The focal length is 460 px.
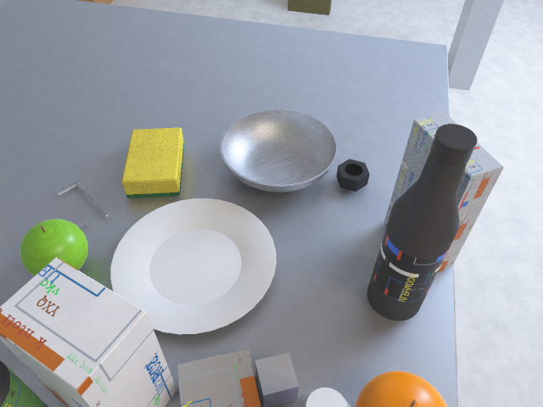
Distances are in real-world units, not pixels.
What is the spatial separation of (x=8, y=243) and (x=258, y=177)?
32.4 cm

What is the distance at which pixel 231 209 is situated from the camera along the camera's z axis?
1.913ft

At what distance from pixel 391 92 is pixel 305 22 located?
6.252ft

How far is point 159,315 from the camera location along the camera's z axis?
486 millimetres

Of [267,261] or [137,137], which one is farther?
[137,137]

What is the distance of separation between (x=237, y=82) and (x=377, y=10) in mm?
2124

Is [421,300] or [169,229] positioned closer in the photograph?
[421,300]

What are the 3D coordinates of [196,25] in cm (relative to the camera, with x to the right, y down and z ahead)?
(-15.3, -36.3, 93.7)

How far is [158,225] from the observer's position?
0.568 meters

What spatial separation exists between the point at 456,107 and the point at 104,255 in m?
1.827

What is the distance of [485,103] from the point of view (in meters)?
2.021

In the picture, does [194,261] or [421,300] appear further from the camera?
[194,261]

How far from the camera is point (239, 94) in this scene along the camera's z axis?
0.777 meters

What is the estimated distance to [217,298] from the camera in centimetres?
50.9

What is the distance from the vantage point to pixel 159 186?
60.1cm

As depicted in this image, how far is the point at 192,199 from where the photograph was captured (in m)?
0.592

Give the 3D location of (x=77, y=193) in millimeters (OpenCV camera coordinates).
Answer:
(-261, -13, 620)
